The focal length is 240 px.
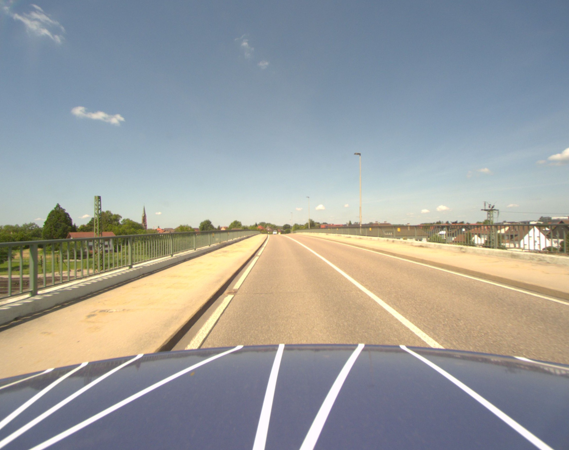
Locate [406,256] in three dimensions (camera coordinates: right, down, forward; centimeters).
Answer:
(529, 135, 1024)

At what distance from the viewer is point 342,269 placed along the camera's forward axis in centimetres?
849

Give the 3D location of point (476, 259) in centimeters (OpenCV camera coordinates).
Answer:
(704, 128, 871)

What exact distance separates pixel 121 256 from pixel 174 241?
3.00 meters

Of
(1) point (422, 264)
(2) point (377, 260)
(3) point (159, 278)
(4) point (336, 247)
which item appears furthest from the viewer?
(4) point (336, 247)

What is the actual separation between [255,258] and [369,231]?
39.6ft

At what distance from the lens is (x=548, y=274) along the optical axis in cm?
610

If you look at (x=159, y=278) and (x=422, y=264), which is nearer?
(x=159, y=278)

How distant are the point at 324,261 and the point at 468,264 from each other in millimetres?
4953

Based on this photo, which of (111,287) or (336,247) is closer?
(111,287)

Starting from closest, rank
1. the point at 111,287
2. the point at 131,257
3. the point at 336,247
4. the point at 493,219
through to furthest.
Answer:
the point at 111,287, the point at 131,257, the point at 336,247, the point at 493,219

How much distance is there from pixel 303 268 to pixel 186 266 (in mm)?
4428

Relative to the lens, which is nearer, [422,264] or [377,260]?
[422,264]

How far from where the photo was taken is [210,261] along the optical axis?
9.99m

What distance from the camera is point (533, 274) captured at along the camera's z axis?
6.24m

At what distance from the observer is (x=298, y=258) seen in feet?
37.7

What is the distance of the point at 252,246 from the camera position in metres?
17.8

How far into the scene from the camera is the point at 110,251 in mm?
5605

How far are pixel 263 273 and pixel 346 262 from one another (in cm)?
386

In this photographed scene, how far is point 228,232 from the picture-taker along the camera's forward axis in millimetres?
18949

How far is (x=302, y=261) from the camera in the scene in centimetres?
1073

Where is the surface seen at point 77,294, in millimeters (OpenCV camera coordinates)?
(-4037, 1350, 4543)

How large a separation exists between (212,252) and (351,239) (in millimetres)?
13815
